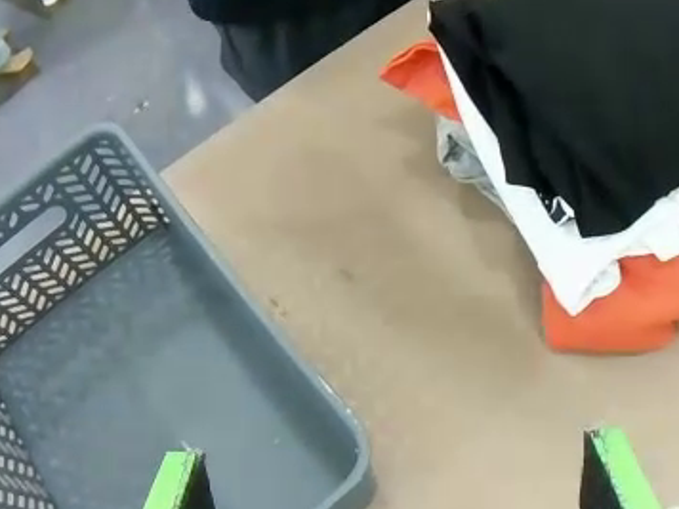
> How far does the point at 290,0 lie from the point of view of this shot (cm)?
76.3
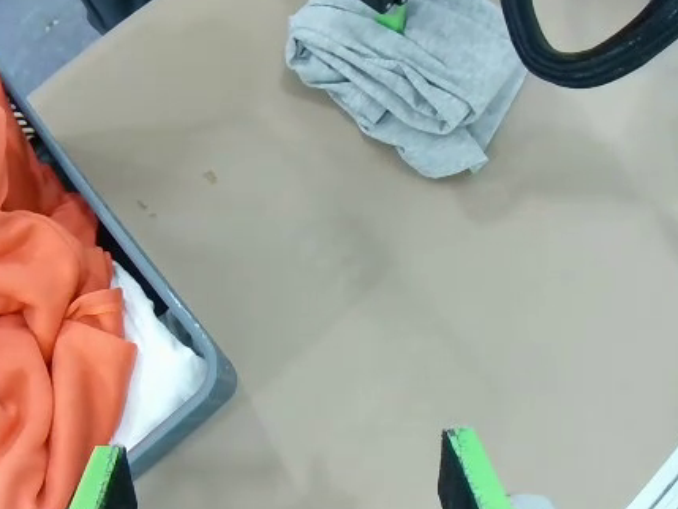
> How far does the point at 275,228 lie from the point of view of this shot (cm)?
42.3
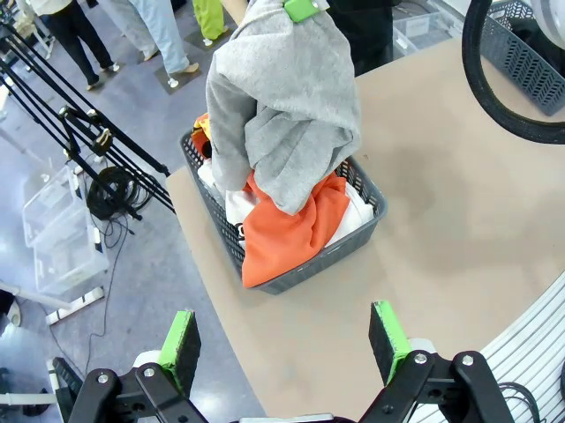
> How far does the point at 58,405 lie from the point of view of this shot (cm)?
123.1
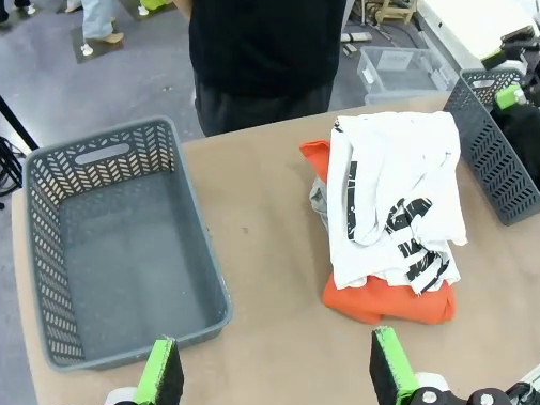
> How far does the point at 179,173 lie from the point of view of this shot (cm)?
54.6
